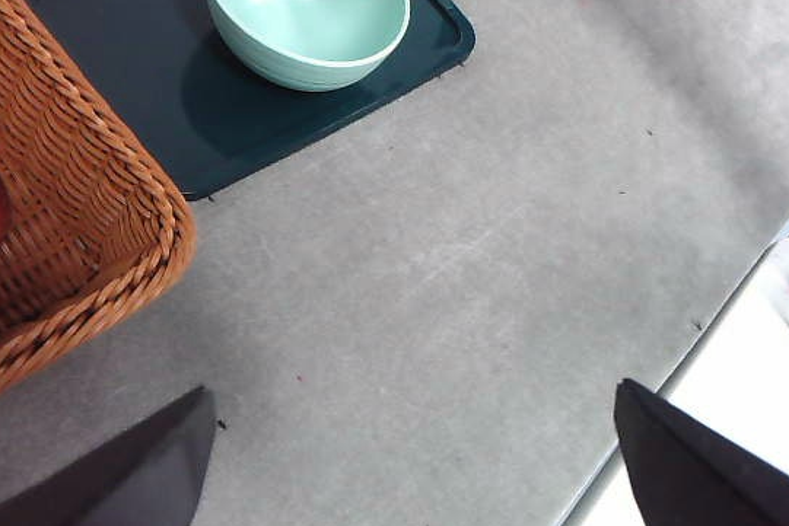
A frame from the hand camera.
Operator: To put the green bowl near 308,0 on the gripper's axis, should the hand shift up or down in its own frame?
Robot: up
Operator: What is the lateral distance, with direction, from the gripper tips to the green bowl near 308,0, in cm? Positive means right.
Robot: -7.4
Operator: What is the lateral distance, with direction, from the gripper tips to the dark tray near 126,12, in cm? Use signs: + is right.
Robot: -17.4
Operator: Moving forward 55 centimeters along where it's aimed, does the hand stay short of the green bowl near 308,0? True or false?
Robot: false
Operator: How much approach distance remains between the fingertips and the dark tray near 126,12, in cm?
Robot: 31.2
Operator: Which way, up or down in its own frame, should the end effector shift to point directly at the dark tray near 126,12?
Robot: up
